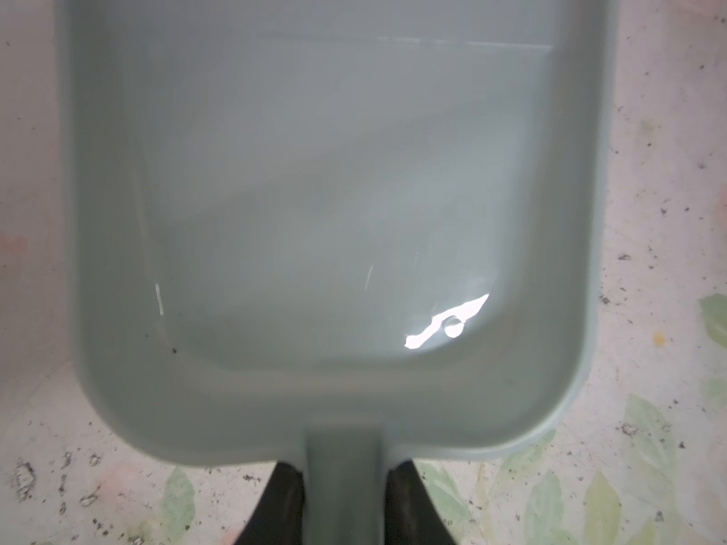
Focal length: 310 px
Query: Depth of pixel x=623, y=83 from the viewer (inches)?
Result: 7.2 in
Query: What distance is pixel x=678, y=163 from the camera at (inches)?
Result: 7.4 in
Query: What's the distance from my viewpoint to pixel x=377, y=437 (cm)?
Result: 7.7 cm
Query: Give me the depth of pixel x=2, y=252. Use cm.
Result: 14.9 cm
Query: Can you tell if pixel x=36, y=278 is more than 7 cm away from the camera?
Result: yes
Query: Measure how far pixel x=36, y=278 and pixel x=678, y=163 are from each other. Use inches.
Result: 14.3 in
